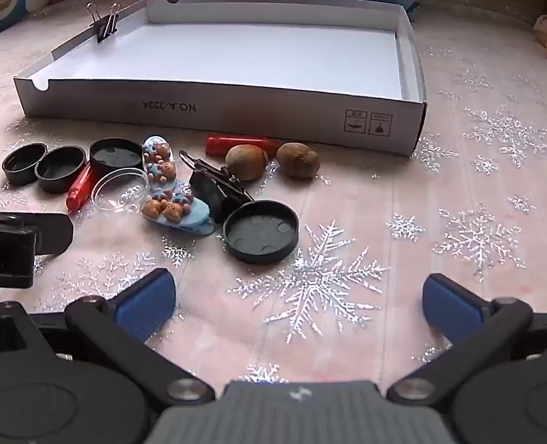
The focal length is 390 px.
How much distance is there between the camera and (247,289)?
0.522 feet

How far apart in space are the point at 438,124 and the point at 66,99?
26.5 cm

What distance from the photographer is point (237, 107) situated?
221 millimetres

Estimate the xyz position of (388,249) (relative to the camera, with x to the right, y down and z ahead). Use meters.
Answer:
(0.052, 0.013, 0.172)

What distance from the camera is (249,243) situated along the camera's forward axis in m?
0.173

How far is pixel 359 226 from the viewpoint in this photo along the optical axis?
183 mm

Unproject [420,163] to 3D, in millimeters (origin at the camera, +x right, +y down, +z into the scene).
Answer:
(85, -33, 214)

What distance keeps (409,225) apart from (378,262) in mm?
29

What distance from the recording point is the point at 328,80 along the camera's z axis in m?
0.284

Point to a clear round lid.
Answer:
(120, 191)

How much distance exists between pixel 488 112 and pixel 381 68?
97 mm

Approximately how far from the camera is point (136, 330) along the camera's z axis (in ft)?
0.350

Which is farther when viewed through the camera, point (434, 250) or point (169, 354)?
point (434, 250)

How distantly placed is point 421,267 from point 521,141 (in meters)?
0.146

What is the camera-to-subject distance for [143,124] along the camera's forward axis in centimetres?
24.8

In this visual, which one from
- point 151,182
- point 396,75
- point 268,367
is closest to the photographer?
point 268,367

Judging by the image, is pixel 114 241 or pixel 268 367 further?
pixel 114 241

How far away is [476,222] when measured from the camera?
0.180m
